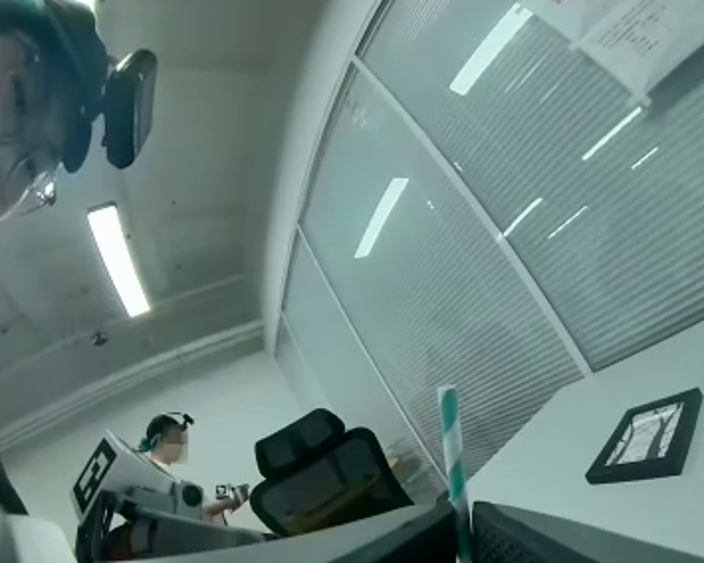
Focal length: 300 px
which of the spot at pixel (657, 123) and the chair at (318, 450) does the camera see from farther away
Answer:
chair at (318, 450)
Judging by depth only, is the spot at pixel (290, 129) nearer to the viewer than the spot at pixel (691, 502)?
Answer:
no
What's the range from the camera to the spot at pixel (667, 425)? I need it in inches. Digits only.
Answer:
7.0
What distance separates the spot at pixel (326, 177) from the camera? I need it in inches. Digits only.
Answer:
69.7
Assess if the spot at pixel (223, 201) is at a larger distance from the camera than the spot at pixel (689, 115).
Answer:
yes
